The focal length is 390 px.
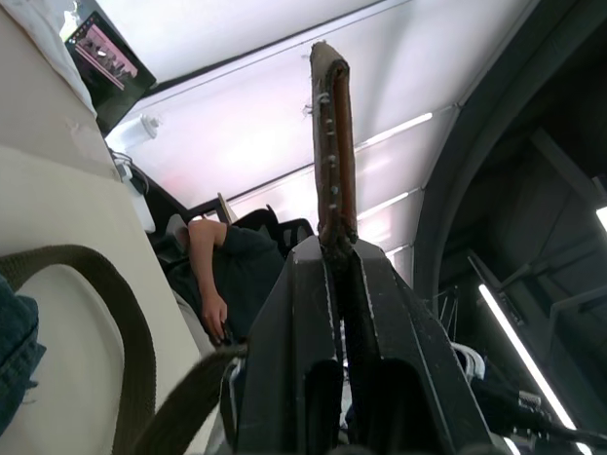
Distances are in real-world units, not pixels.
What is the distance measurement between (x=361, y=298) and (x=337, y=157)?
28 millimetres

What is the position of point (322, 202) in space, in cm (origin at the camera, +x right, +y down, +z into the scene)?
(0.4, -0.5, 8.1)

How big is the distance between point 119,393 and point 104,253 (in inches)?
6.33

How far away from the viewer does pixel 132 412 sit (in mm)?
319

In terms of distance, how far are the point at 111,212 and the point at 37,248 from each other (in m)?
0.220

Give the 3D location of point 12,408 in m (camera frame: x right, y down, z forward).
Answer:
(-0.158, 0.098, 0.207)

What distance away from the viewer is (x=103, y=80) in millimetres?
847

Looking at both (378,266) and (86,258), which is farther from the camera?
(86,258)

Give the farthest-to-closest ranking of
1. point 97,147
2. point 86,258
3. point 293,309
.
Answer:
point 97,147 > point 86,258 > point 293,309

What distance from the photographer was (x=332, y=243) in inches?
3.17

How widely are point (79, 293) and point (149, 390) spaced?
10.6 centimetres

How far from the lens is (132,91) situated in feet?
3.086

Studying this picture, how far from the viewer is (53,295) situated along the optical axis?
30.1 cm

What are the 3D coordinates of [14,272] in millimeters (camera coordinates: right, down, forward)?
(-197, 31, 259)

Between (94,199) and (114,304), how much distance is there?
0.563ft

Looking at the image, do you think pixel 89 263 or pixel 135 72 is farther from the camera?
pixel 135 72

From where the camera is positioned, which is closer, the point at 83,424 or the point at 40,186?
the point at 83,424

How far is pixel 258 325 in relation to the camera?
2.66 inches

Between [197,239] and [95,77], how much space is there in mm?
570

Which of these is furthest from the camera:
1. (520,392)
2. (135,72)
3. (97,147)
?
(135,72)

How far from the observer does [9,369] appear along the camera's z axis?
0.209 m

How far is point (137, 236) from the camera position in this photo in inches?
22.24

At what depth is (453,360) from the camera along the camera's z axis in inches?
2.49
